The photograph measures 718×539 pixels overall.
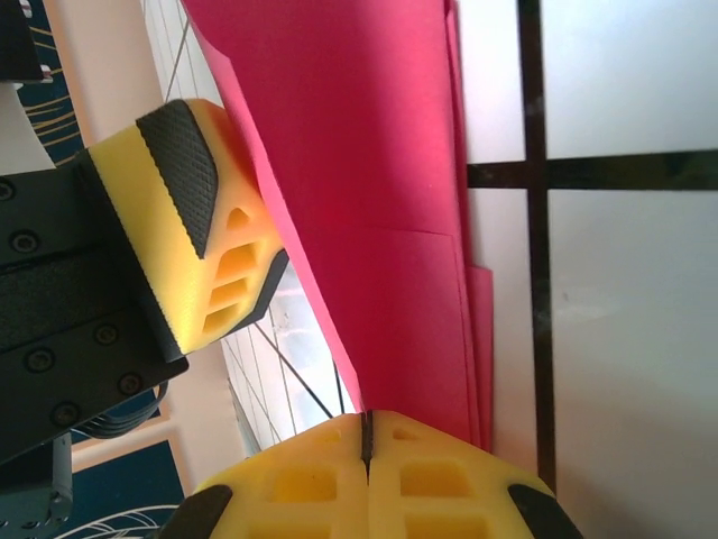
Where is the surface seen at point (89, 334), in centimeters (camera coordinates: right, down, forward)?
(-7.0, 1.5, 11.4)

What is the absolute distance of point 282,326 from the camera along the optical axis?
235 mm

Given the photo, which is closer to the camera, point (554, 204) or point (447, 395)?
point (554, 204)

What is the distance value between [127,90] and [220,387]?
0.45 metres

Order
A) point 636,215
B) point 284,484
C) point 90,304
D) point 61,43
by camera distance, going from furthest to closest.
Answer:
1. point 61,43
2. point 90,304
3. point 284,484
4. point 636,215

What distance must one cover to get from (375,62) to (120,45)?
0.65 metres

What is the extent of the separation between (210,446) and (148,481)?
3.99 inches

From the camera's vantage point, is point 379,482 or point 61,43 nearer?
point 379,482

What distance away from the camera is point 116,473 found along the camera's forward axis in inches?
25.96

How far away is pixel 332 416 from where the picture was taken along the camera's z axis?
0.19m

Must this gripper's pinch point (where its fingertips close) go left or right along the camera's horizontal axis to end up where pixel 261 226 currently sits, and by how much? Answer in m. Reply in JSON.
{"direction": "left", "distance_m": 0.021}

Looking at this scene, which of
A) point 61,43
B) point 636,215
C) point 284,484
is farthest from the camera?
point 61,43

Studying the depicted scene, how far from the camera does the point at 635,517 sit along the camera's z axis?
2.33 inches

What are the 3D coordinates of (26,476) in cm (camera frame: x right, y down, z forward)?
(-14.0, 8.5, 18.5)

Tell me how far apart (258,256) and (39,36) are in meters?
0.64

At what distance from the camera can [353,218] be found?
0.08 metres

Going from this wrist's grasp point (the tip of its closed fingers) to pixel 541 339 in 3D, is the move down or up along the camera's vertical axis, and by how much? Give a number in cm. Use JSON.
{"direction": "up", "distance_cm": 2.4}

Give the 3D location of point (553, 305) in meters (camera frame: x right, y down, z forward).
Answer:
(0.028, 0.005, 0.063)

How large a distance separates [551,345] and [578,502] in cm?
2.6

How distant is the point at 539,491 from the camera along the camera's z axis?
0.06 meters

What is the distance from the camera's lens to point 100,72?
56.9 centimetres

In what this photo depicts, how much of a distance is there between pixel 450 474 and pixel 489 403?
1.7 centimetres

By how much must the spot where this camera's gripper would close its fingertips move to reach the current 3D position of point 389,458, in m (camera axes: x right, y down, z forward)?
(0.003, -0.005, -0.023)

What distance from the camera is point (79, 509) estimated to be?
64.7 cm

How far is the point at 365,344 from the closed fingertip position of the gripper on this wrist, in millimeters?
21

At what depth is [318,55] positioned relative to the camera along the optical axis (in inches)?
2.81
